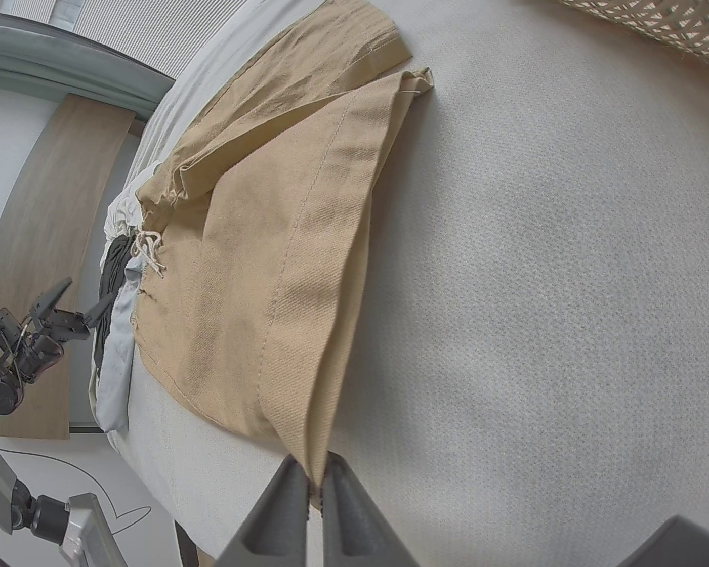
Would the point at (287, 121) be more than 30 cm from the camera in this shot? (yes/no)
No.
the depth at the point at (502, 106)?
I'd say 10.5 cm.
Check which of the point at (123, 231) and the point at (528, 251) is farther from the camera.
The point at (123, 231) is further.
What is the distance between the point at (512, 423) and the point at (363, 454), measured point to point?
Roughly 6.6 cm.
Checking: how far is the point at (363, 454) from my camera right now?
That's 10.6 cm.
